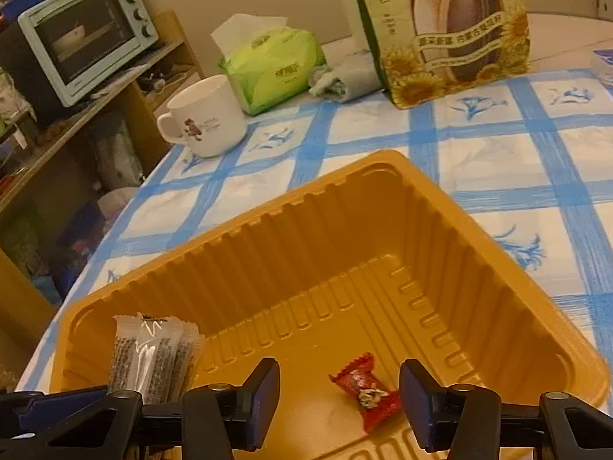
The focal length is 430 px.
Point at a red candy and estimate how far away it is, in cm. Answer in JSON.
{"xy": [380, 404], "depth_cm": 21.4}
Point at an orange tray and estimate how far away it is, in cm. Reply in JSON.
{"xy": [361, 261], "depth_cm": 30.6}
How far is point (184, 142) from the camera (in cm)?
51.9
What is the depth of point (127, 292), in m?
0.274
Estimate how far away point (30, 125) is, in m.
0.795
